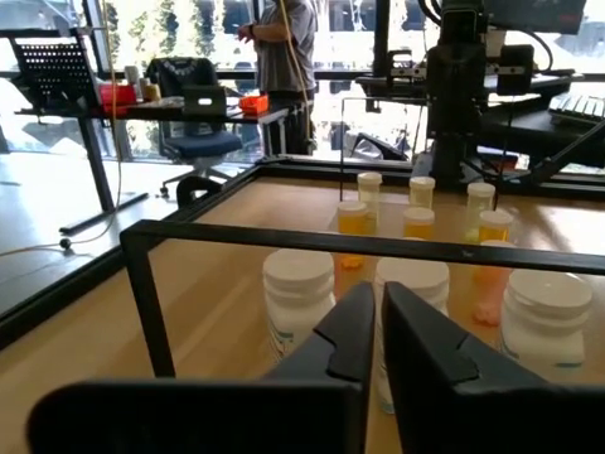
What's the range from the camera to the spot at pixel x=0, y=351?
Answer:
around 0.393 m
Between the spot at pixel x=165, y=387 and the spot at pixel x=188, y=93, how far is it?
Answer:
around 2.146 m
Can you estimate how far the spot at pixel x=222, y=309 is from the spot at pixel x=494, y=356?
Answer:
around 0.385 m
